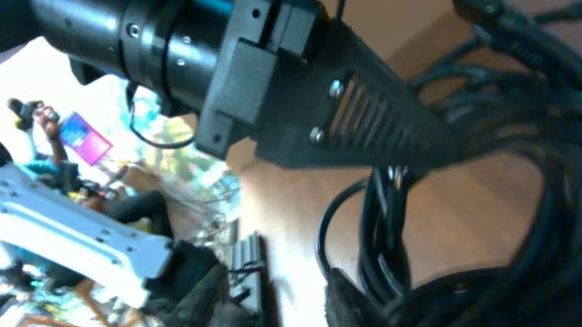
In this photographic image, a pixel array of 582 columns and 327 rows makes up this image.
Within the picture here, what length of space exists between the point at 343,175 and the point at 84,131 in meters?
2.18

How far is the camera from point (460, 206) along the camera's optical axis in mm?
379

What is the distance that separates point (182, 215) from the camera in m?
2.49

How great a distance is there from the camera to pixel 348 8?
2.534 feet

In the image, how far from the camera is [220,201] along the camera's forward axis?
2.50 m

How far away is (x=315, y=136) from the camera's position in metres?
0.14

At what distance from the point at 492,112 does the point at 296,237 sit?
41.3 centimetres

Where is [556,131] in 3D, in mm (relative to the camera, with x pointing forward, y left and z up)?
(146, -117, 14)

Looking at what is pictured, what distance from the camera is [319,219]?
523 mm

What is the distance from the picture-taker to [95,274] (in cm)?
32.0

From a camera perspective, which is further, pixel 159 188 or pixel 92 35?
pixel 159 188

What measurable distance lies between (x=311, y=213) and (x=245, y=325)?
218 millimetres

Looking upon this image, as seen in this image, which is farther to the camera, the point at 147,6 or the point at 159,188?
the point at 159,188

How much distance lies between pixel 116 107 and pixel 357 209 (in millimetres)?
2264

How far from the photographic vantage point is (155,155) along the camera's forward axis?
7.945ft

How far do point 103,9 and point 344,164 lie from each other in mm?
126

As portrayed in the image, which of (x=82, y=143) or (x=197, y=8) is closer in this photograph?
(x=197, y=8)

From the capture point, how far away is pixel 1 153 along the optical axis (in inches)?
12.75

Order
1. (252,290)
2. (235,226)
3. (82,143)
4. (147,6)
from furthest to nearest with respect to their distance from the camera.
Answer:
1. (82,143)
2. (235,226)
3. (252,290)
4. (147,6)

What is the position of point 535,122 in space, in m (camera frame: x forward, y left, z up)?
(0.147, -0.109, 0.018)

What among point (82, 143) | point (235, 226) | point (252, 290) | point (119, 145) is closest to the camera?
point (252, 290)

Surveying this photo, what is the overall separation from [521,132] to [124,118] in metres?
2.52

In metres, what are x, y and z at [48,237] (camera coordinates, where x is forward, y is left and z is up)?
(0.309, 0.240, -0.074)
